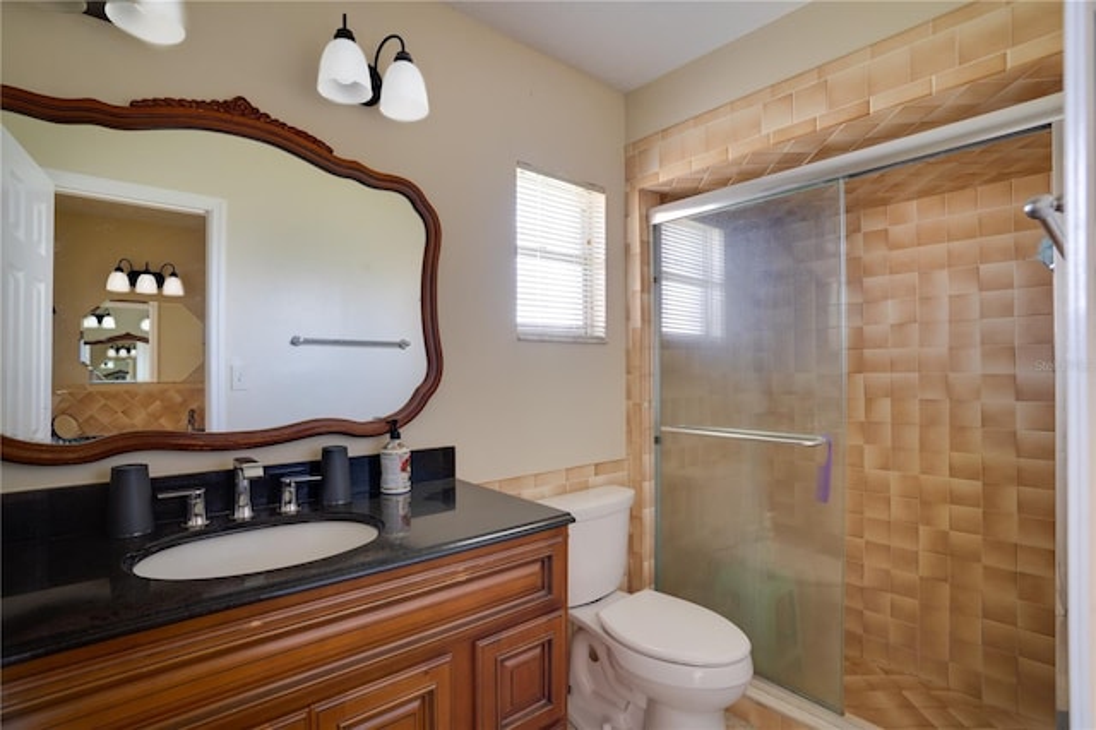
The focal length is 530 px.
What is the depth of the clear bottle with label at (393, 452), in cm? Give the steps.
Endpoints: (395, 419), (395, 495)
Actual span ≈ 22.0 cm
Apparent span = 495 - 419 = 76 px
Depth = focal length × actual span / apparent span = 530 × 22.0 / 76 = 153.4 cm
